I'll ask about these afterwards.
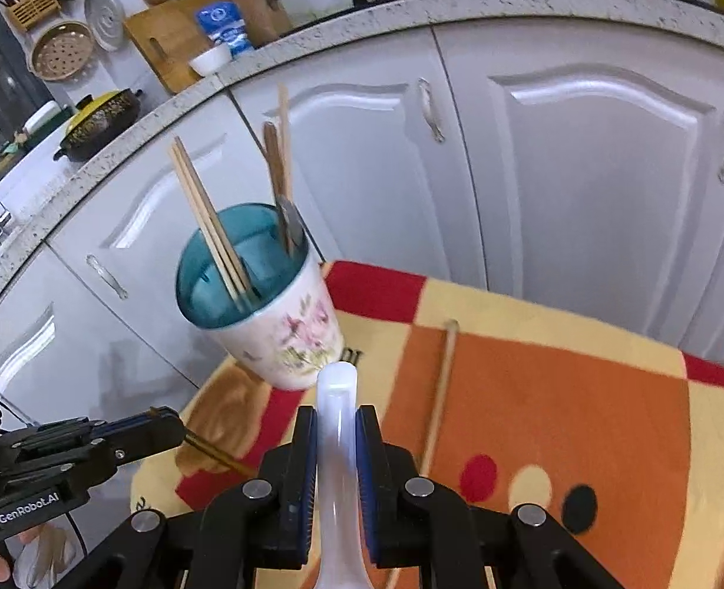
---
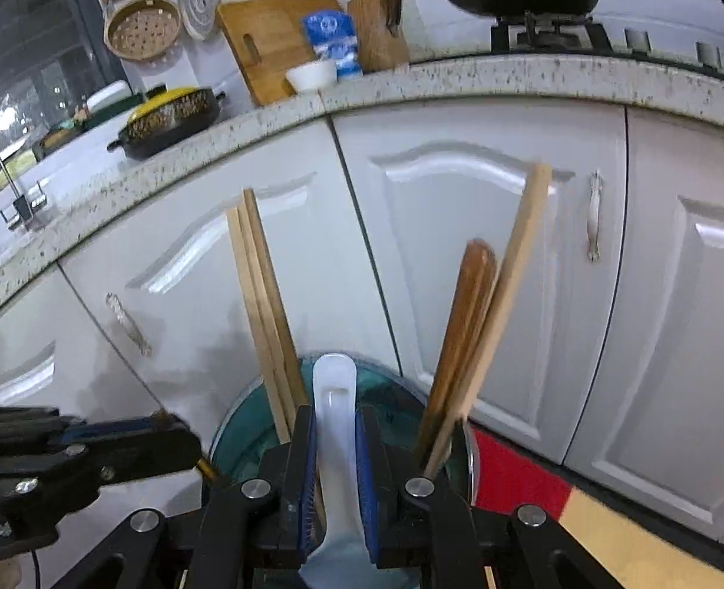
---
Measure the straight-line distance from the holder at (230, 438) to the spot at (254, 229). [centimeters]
10.2 centimetres
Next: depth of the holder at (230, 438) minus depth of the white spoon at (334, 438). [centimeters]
4.8 centimetres
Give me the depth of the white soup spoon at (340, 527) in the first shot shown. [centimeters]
10.2 centimetres
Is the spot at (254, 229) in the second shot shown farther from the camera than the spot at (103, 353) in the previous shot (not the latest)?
no
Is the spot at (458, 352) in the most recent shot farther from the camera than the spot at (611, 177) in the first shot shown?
no
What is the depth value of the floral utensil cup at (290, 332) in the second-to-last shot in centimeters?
27.0 centimetres
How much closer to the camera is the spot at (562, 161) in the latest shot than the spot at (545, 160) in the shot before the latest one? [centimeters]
11.9 centimetres
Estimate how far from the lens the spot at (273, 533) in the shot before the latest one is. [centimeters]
6.4 centimetres
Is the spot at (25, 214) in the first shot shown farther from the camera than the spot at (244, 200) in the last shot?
yes
